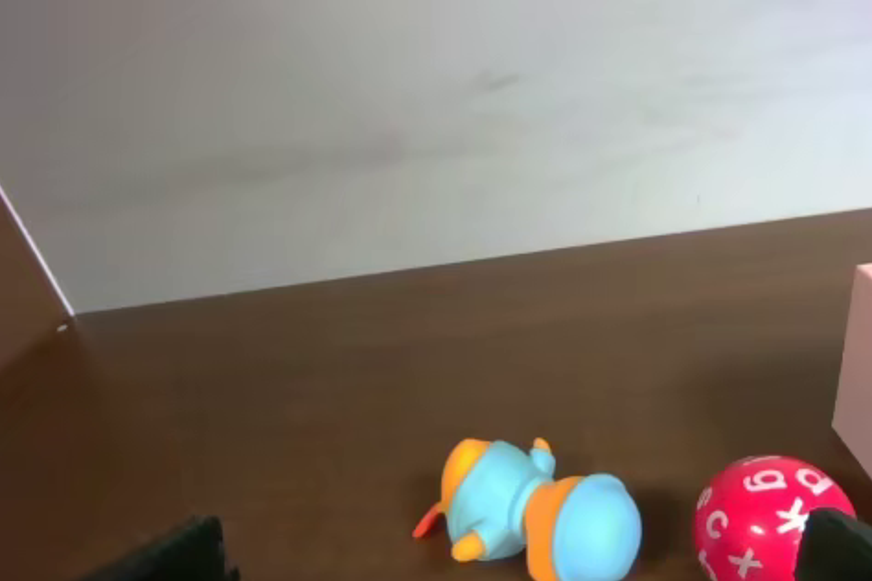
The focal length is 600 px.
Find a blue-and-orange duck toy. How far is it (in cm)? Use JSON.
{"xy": [569, 517], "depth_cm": 25.4}
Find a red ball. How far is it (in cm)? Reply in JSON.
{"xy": [758, 499], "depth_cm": 23.8}
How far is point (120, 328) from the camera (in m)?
0.623
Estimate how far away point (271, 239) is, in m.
0.623
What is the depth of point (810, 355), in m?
0.400
